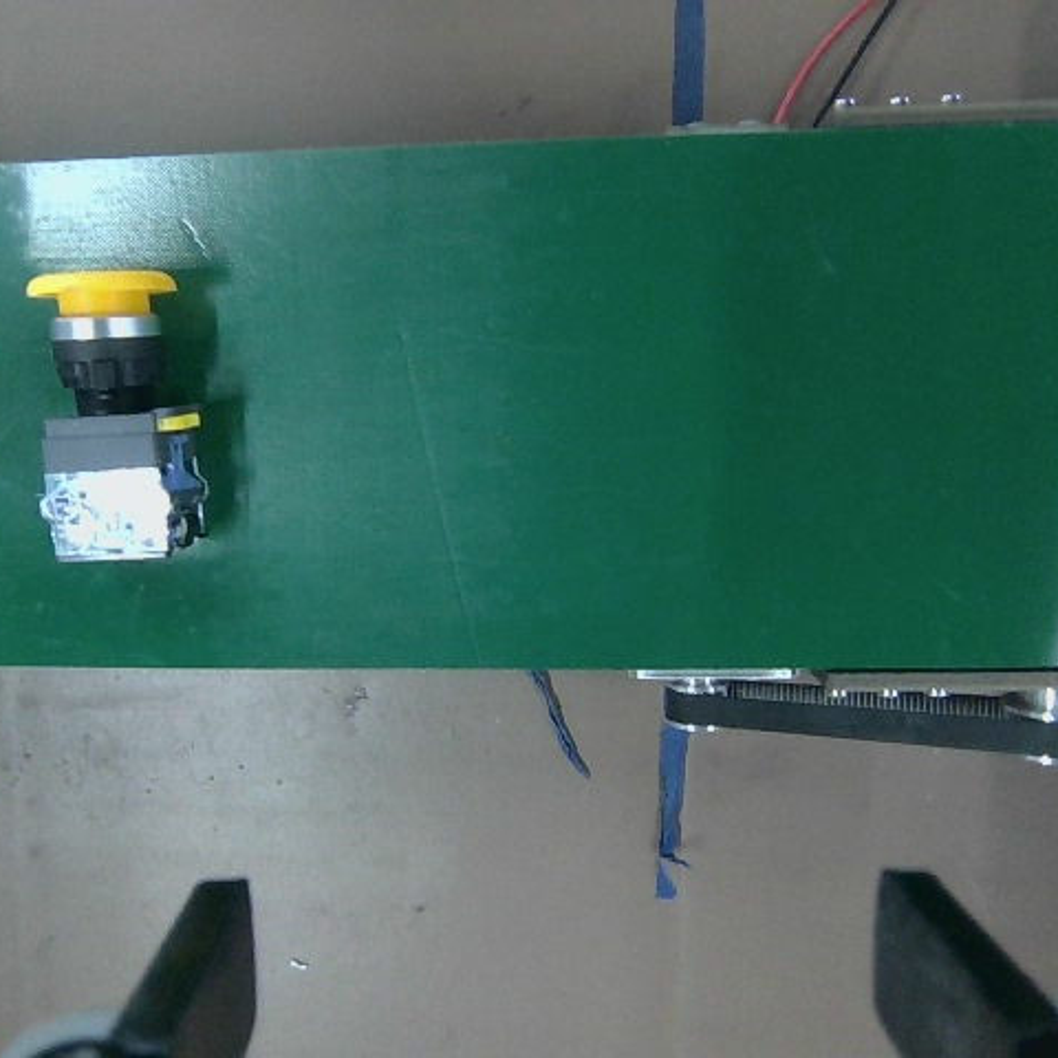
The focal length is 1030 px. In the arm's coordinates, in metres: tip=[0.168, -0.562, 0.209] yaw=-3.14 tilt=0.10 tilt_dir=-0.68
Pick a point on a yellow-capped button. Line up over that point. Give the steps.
Yellow-capped button: pixel (84, 292)
Going straight down, the gripper lands at: (562, 698)
Offset right in the image ~ -0.130 m
Offset up in the image ~ 0.119 m
Image right, in the arm's axes = (cos(yaw), sin(yaw)) = (cos(-3.14), sin(-3.14)) = (-1.000, -0.002)
Image up, in the arm's axes = (-sin(yaw), cos(yaw)) = (0.002, -1.000)
Move = offset right * image right + offset up * image up = -0.130 * (-1.000, -0.002) + 0.119 * (0.002, -1.000) = (0.130, -0.119) m
Goal = tip + move = (0.168, -0.562) + (0.130, -0.119) = (0.298, -0.681) m
Distance to move = sqrt(0.130**2 + (-0.119)**2) = 0.176 m
Lined up before the move (within 0.02 m)? 0.176 >= 0.02, so no
